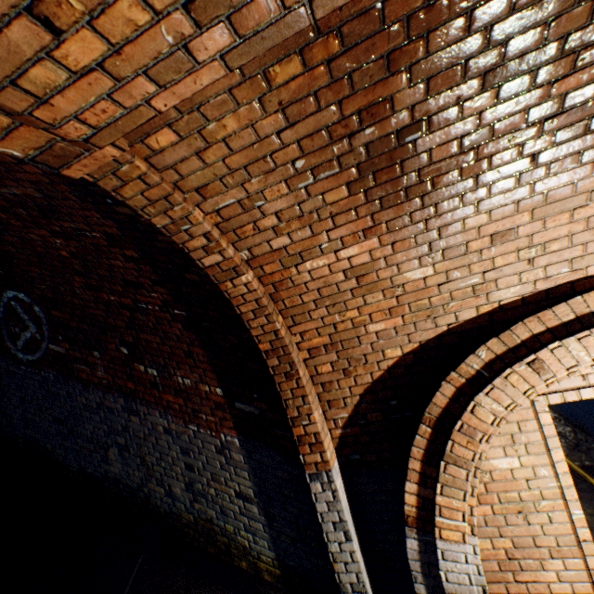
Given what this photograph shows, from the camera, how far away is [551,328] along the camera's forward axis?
2094mm

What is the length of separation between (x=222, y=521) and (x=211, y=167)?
3.62m

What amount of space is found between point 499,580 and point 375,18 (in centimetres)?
413

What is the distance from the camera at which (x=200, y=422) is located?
331cm

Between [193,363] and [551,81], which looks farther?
[193,363]

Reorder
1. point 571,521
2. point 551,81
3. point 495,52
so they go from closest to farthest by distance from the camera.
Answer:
point 495,52 < point 551,81 < point 571,521

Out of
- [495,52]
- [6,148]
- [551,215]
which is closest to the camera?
[6,148]

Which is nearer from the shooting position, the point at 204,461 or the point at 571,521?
the point at 571,521

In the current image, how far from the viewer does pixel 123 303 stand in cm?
326

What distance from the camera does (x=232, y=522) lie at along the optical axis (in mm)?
3248

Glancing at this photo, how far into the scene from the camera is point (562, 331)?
2074 millimetres

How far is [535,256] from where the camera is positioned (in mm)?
2062

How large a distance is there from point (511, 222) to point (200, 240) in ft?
6.69

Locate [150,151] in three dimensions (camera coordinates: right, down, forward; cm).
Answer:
(-70, -69, 141)

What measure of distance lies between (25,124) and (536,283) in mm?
2960

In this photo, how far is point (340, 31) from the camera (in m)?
1.09

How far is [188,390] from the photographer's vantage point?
3.31m

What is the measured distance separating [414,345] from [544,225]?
1.22m

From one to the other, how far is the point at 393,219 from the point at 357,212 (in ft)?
0.83

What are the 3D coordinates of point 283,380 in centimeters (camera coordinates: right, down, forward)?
(-12, 76, 267)

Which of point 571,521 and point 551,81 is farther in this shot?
point 571,521

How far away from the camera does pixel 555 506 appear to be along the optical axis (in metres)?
2.49

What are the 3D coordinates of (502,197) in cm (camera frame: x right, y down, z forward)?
(127, -62, 184)
